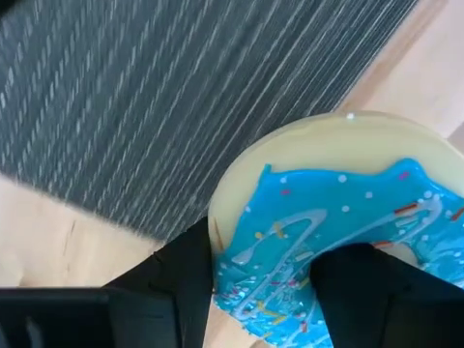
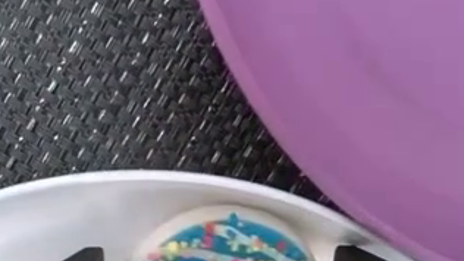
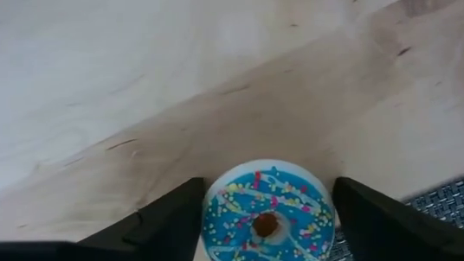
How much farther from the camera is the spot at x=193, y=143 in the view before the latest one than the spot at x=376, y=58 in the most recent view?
0.021 m.
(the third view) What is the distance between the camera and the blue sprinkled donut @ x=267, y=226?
0.093 m.
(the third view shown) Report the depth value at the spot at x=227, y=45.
0.099 m.
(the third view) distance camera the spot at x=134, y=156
0.108 m.
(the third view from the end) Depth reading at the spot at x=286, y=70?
0.124 m.
